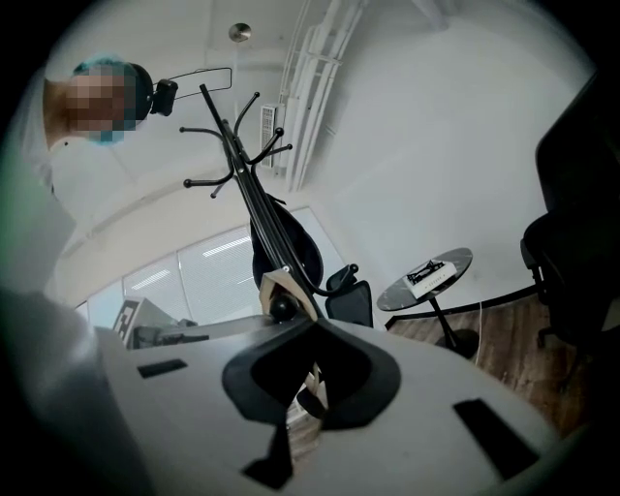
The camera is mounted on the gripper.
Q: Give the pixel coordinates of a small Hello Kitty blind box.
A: Not in the image.
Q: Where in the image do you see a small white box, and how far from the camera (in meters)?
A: x=426, y=274, 0.69 m
